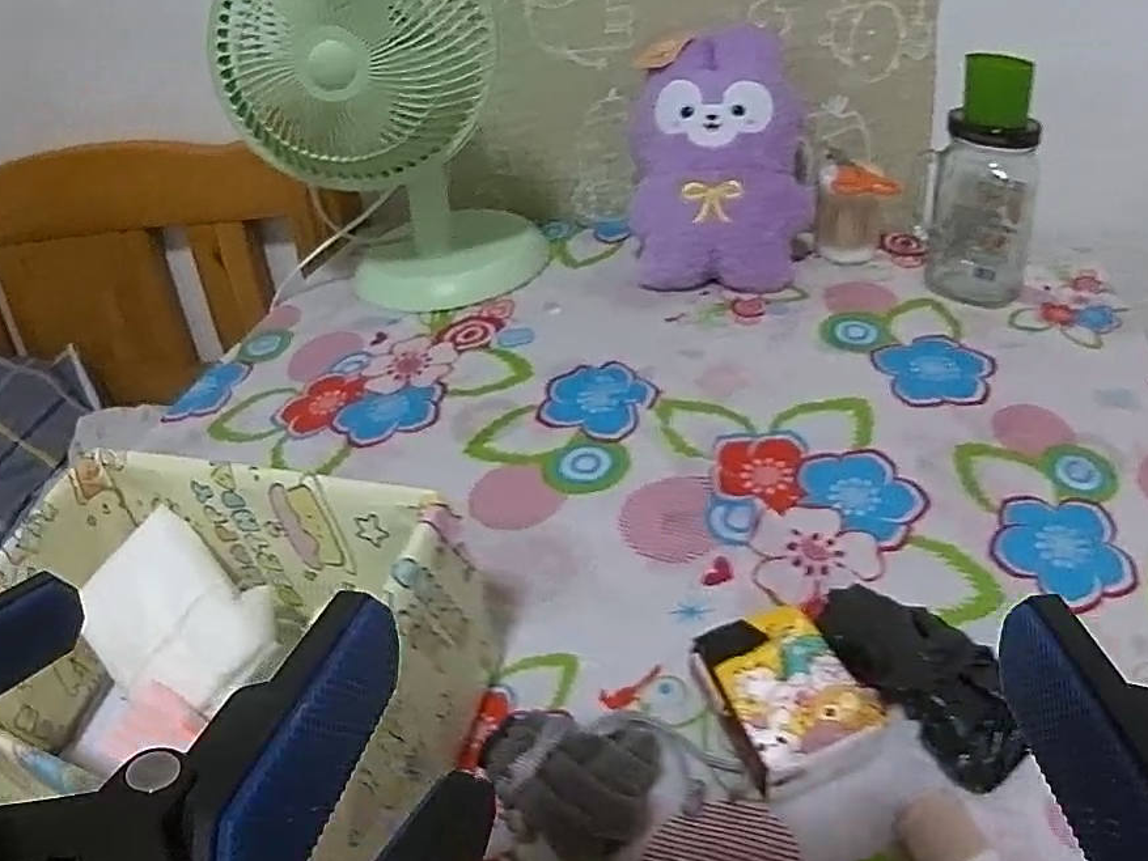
1. Can you estimate how wide the plush toy located at (720, 202) actually is? Measure in inches. Round it. Just the number.
5
2. Okay, the fan located at (350, 30) versus the plush toy located at (720, 202): which one's closer to the camera?
fan
